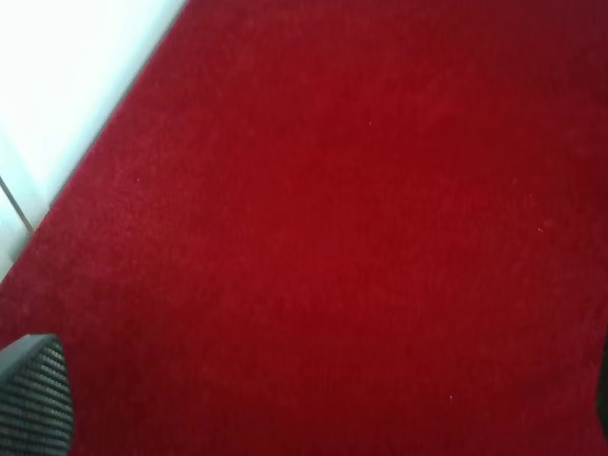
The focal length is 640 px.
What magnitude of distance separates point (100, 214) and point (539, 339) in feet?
0.924

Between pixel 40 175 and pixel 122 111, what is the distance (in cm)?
8.0

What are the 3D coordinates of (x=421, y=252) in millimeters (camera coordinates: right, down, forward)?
(75, 16, 410)

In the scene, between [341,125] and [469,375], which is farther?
[341,125]

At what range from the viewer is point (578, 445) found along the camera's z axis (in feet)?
1.145

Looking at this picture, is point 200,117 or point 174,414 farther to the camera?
point 200,117

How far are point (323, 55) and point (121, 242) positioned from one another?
0.707ft

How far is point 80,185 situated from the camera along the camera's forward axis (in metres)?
0.428

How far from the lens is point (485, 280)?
401mm

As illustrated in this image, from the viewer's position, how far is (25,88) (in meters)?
0.392

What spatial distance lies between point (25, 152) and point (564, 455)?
35.6cm

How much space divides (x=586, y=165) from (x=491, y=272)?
118mm

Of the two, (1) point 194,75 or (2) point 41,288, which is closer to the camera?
(2) point 41,288

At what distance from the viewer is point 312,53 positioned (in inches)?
19.80

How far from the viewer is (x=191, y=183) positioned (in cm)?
43.3

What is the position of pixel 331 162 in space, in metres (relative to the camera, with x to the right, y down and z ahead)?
(0.020, -0.046, 0.447)

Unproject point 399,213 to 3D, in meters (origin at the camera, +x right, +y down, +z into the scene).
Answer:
(0.063, -0.009, 0.426)

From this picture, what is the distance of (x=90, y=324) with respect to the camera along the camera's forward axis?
0.376 metres

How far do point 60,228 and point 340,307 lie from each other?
182mm

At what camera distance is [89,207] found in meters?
0.419

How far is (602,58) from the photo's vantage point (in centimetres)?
50.7
